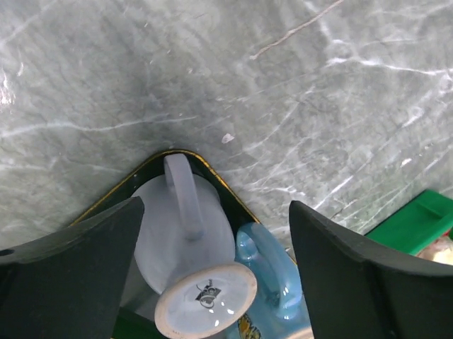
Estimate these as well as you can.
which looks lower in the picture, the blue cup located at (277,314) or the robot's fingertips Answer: the blue cup located at (277,314)
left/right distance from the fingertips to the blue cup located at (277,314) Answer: 5 centimetres right
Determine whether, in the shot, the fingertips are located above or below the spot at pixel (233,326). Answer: above
